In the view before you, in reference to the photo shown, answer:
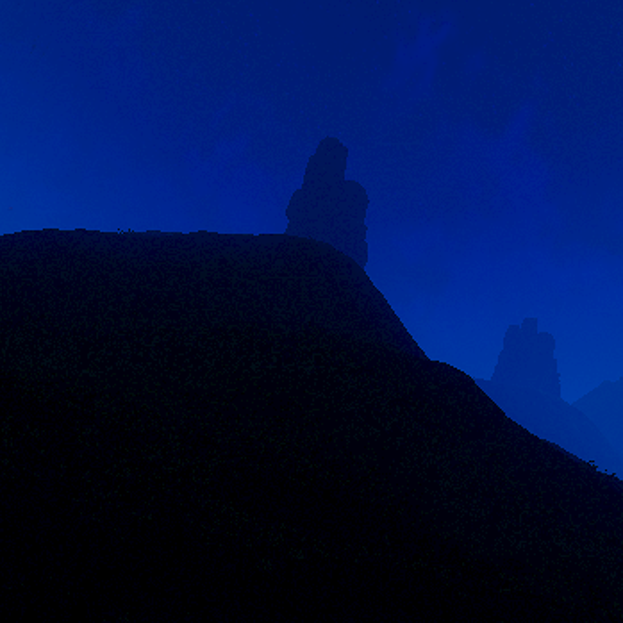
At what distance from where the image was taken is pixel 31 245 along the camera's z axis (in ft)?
121

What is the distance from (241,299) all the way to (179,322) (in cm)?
825

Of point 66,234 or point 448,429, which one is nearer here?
point 448,429

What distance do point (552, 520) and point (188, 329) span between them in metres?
18.0

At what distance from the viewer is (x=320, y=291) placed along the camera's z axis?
41188 millimetres

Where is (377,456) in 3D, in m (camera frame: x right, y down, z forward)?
(2.41, 5.32, 21.42)

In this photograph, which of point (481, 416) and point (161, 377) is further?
point (481, 416)

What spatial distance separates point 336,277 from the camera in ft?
146

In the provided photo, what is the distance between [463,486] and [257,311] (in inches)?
622

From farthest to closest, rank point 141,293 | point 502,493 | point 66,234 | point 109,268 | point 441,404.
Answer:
point 66,234
point 109,268
point 141,293
point 441,404
point 502,493

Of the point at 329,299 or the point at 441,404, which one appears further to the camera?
the point at 329,299

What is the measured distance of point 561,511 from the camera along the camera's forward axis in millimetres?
24824

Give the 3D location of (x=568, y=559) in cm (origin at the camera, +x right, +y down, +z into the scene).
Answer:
(863, 834, 1993)

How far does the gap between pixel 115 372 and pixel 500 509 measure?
1680 cm

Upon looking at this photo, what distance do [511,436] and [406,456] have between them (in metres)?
8.40

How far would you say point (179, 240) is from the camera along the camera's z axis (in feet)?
149

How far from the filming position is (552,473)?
27242 millimetres

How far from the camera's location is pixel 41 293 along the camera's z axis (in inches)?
1115

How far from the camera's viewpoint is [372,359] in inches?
1071

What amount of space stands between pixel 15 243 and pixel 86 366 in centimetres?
1982

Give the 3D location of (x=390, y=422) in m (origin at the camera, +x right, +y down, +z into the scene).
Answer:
(3.22, 4.55, 23.92)

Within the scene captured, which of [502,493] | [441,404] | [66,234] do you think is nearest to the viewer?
[502,493]

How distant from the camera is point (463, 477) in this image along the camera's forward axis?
991 inches
